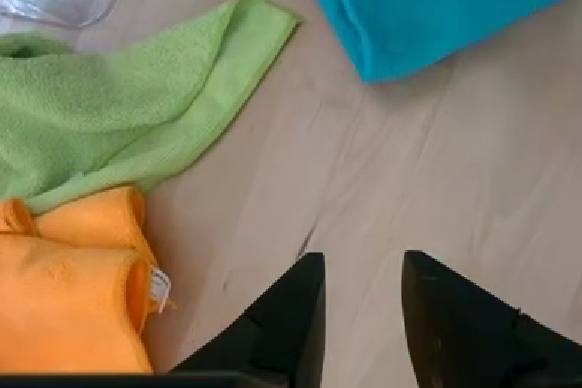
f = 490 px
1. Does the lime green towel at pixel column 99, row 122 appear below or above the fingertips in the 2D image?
The lime green towel at pixel column 99, row 122 appears above the fingertips in the 2D image.
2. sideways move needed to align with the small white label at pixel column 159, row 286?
I'd say 10.3 centimeters left.
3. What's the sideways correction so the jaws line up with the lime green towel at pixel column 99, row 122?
Something like 15.1 centimeters left.
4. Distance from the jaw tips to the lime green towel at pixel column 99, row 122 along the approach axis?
I'd say 21.3 centimeters.
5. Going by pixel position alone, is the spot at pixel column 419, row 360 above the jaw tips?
No.
